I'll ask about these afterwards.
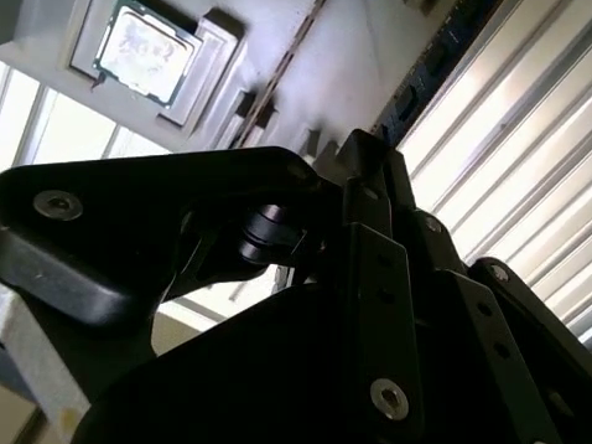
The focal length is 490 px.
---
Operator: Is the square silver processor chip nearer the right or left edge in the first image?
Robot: left
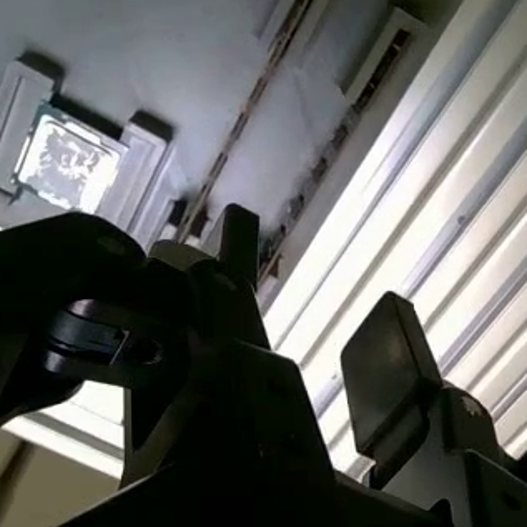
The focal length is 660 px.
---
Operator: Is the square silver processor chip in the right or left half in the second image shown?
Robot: left
